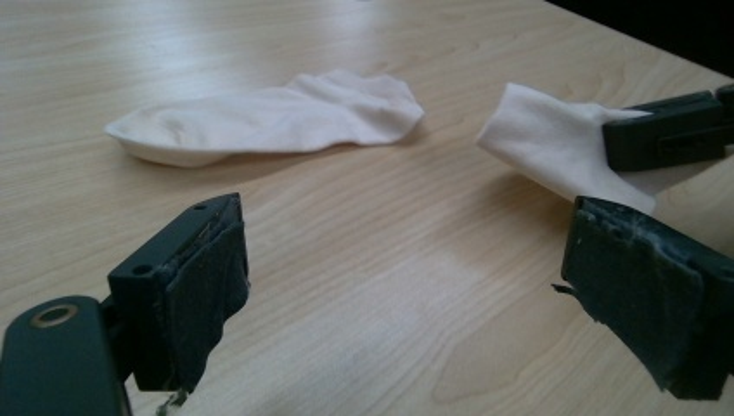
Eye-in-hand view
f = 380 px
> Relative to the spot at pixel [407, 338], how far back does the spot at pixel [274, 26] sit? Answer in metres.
~0.196 meters
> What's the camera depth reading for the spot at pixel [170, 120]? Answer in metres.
~0.219 meters
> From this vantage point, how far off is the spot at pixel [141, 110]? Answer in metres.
~0.218 meters
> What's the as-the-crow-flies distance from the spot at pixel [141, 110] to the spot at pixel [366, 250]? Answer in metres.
~0.157 meters
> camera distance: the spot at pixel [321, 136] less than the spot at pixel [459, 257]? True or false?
false
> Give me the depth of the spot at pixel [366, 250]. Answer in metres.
~0.179 meters
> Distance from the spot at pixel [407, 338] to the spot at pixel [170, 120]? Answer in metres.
~0.181 meters
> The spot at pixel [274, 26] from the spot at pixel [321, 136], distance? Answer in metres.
~0.183 meters
